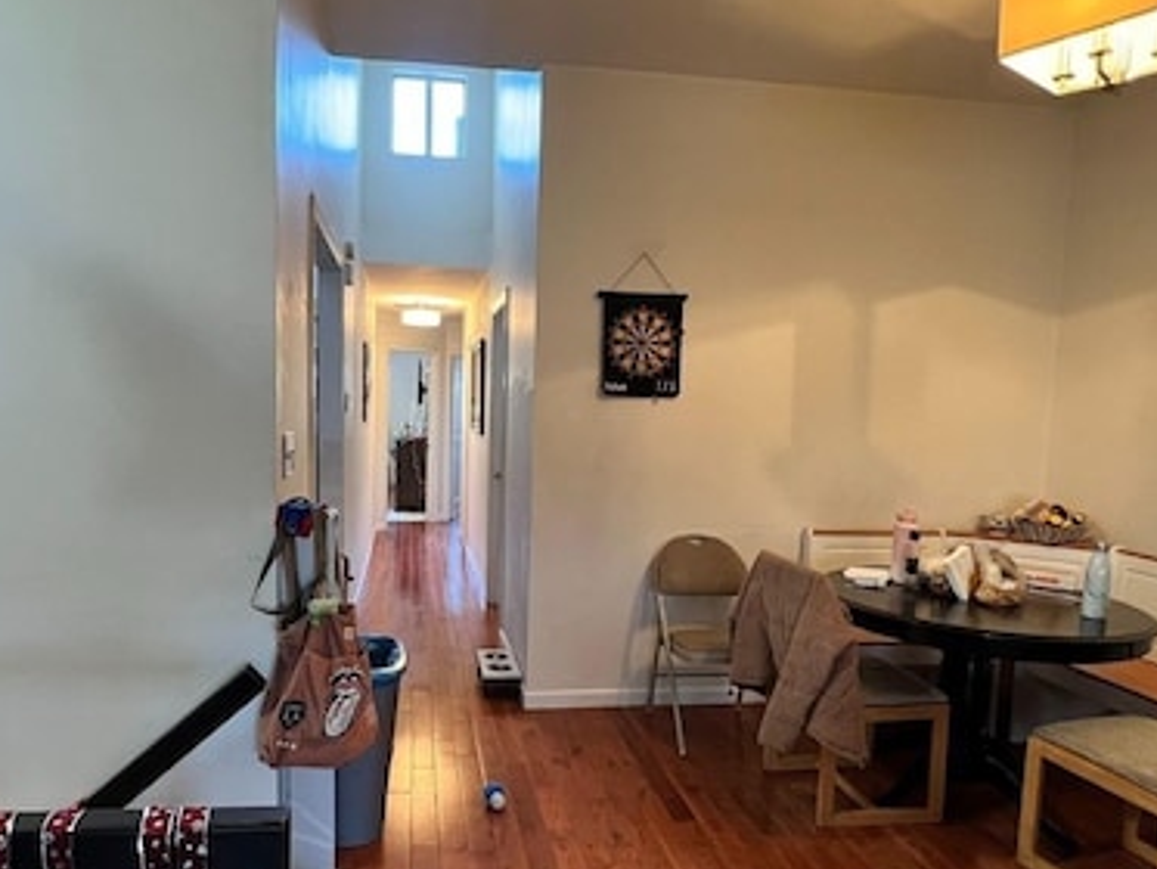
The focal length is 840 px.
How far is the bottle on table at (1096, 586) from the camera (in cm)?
273.8
